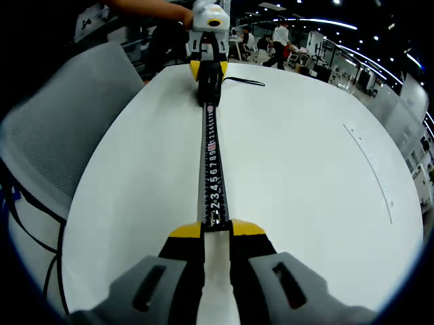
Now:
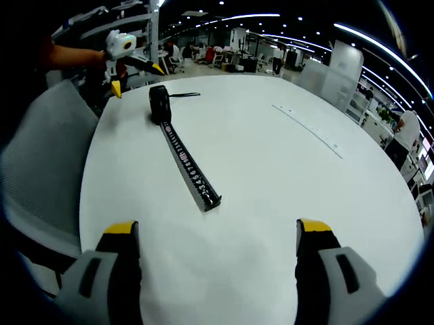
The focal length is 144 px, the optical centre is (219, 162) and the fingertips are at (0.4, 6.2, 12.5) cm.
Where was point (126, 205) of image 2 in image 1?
[125, 186]
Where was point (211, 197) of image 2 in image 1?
[219, 216]
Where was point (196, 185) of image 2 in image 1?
[209, 192]
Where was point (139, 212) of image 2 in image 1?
[136, 197]
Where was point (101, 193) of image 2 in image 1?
[109, 163]
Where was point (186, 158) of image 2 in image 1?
[214, 150]
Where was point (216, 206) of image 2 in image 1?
[217, 231]
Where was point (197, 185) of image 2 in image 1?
[210, 191]
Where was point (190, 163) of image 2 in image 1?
[216, 158]
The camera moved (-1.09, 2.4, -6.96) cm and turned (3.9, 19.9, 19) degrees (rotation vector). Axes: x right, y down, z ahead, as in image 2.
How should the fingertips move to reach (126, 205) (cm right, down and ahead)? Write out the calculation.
Same point in image 1: (125, 186)
Lens distortion: large, but it has little effect on this depth
Without the rotation = (125, 186) rotated by (-3.9, -19.9, -19) degrees = (48, 259)
Disparity in x = 48 − 126 = -78 px
Pixels from centre = 48 − 219 = -171 px
Depth = (focal length × move right − pixels from centre × move ahead) ÷ disparity = (144 × (-1.09) − (-171) × (-6.96)) ÷ (-78) = (-156.96 − 1190.16) ÷ (-78) = -1347.12 ÷ (-78) = 17.3 cm
Right of the camera ≈ -13.7 cm
Down from the camera ≈ 6.3 cm
From the fingertips = (right, down, depth) − fingertips = (-13.7, 6.3, 17.3) − (0.4, 6.2, 12.5) = (-14.1, 0.1, 4.8) cm
Would closing now pinch that exact spot? no
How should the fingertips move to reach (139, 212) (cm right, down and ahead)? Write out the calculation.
Same point in image 1: (136, 197)
Lens distortion: large, but it has little effect on this depth
Without the rotation = (136, 197) rotated by (-3.9, -19.9, -19) degrees = (72, 265)
Disparity in x = 72 − 139 = -67 px
Pixels from centre = 72 − 219 = -147 px
Depth = (focal length × move right − pixels from centre × move ahead) ÷ disparity = (144 × (-1.09) − (-147) × (-6.96)) ÷ (-67) = (-156.96 − 1023.12) ÷ (-67) = -1180.08 ÷ (-67) = 17.6 cm
Right of the camera ≈ -11.6 cm
Down from the camera ≈ 7.2 cm
From the fingertips = (right, down, depth) − fingertips = (-11.6, 7.2, 17.6) − (0.4, 6.2, 12.5) = (-12.0, 1.0, 5.1) cm
Would closing now pinch that exact spot? no
